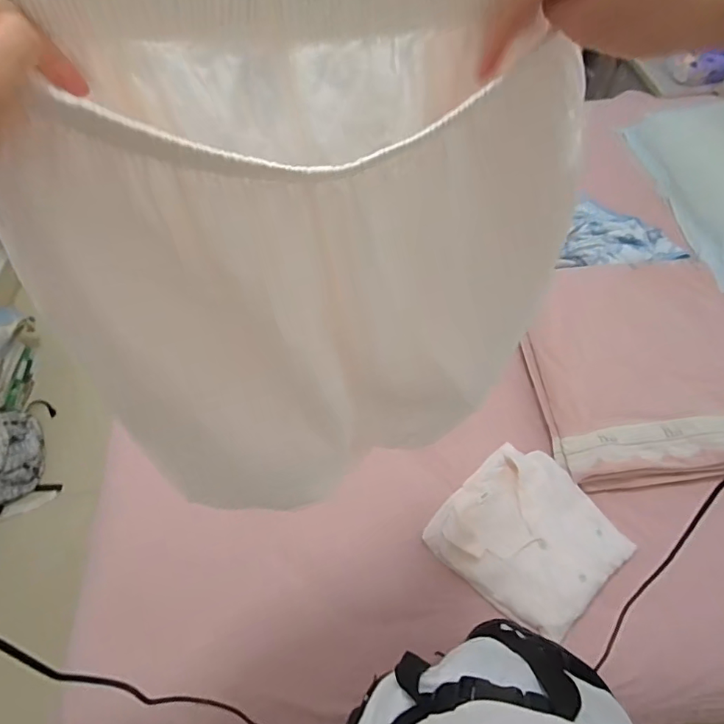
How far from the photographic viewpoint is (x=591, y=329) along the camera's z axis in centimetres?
113.4

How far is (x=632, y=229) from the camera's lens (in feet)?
4.503

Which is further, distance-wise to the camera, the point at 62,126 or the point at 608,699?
the point at 608,699

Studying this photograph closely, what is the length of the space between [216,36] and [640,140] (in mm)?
1903

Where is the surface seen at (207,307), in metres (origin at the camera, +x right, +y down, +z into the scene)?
(-0.100, -0.035, 0.296)

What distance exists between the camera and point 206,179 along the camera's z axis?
24.8cm

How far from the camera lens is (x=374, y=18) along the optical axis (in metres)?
0.236

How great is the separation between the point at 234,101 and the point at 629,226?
1.460 metres

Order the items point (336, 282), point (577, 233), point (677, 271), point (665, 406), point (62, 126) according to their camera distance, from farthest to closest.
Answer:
1. point (577, 233)
2. point (677, 271)
3. point (665, 406)
4. point (336, 282)
5. point (62, 126)

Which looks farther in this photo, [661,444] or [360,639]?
[661,444]

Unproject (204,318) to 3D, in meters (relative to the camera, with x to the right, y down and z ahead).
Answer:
(-0.104, -0.028, 0.301)

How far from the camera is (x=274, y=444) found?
0.389 meters

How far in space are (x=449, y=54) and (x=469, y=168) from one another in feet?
0.215

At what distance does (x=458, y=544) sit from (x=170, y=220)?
2.727 feet

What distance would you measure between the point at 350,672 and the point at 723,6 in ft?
3.095

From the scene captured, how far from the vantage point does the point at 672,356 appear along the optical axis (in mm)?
1114

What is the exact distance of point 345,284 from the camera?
32.5cm

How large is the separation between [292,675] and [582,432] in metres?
0.757

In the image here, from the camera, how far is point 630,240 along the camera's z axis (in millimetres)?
1336

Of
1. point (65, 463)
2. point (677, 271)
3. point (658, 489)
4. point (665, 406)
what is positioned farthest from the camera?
point (65, 463)

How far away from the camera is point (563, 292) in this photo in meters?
1.126

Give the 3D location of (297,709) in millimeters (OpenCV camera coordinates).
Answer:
(-109, 588, 774)

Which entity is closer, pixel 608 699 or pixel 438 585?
pixel 608 699
